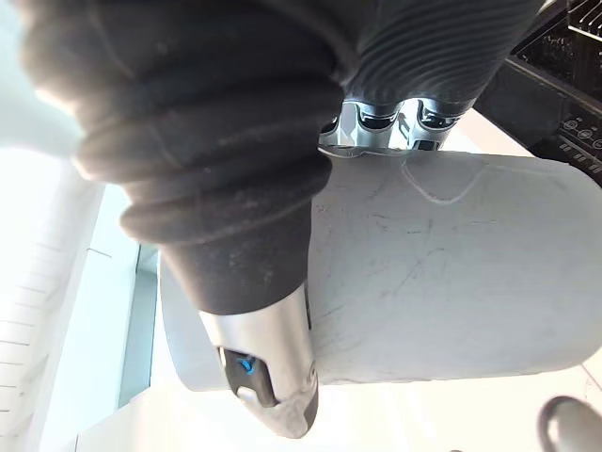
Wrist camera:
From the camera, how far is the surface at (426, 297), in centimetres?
8.1 centimetres

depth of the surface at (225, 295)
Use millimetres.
61 millimetres

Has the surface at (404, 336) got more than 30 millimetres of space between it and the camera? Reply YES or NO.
YES

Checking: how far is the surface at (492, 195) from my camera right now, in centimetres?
8.8 centimetres

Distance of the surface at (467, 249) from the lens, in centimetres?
8.2 centimetres

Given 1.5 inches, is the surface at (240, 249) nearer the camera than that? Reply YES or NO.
NO

